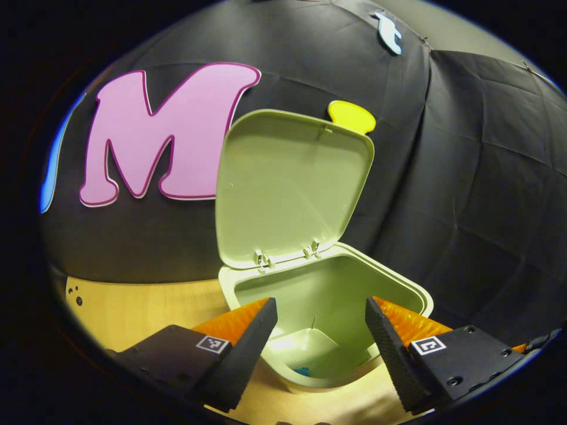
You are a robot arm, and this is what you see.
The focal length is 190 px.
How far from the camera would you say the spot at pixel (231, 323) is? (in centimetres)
9.7cm
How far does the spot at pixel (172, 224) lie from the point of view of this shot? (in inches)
14.4in
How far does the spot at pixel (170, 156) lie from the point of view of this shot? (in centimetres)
29.6cm
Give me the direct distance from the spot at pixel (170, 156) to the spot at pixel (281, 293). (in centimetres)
33.3cm
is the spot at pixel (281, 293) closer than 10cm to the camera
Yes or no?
No
